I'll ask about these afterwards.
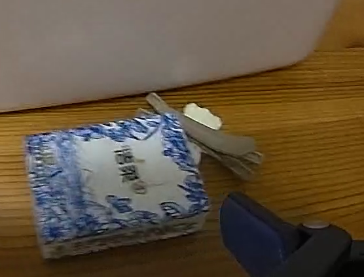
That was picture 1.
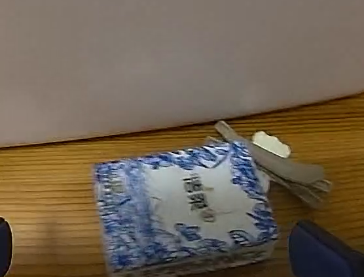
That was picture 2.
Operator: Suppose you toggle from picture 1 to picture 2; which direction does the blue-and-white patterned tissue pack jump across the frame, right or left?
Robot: right
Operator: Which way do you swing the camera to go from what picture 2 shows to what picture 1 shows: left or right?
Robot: right
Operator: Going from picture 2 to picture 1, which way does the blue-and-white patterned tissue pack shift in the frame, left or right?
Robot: left
